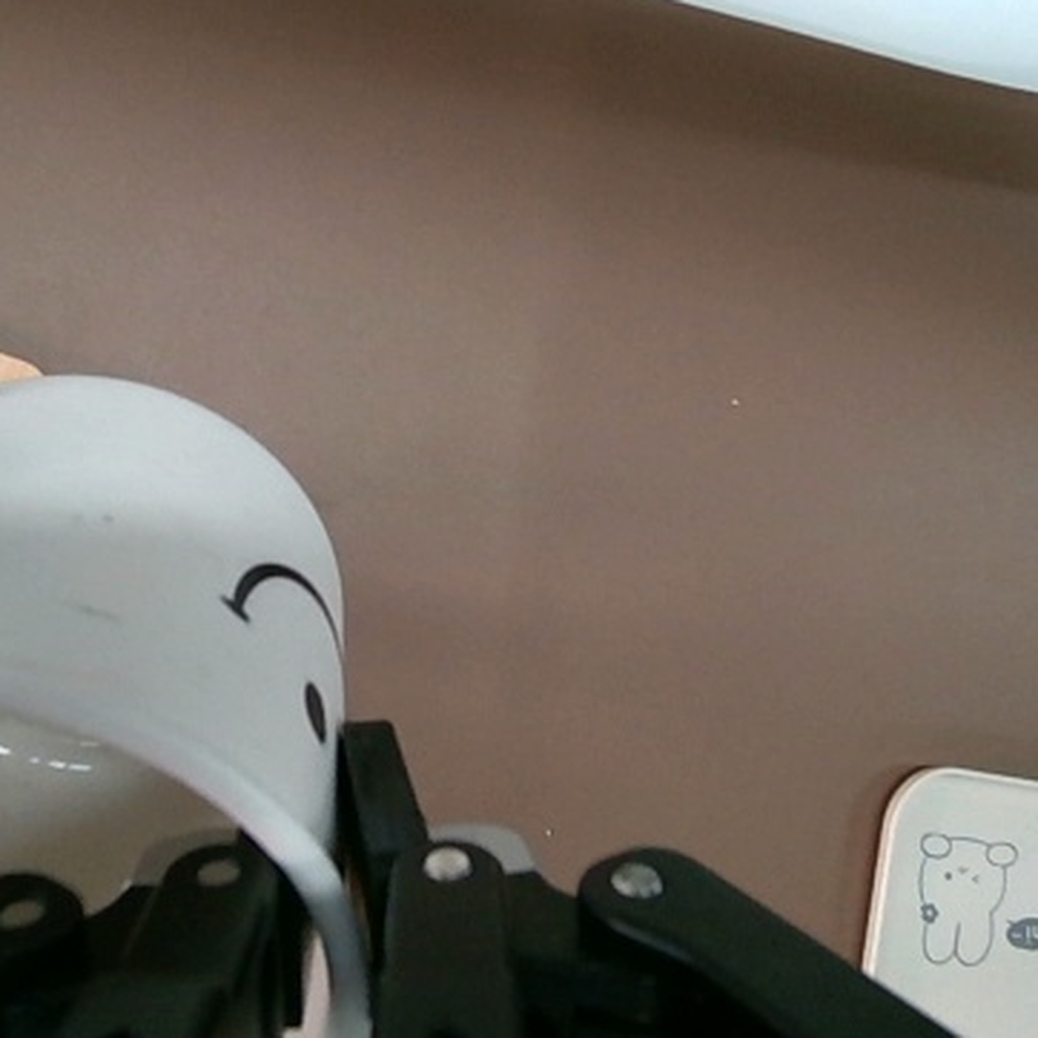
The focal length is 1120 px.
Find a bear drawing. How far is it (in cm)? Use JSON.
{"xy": [962, 870], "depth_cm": 55.8}
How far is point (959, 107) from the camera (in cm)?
59.8
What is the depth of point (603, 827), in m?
0.512
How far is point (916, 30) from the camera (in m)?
0.603
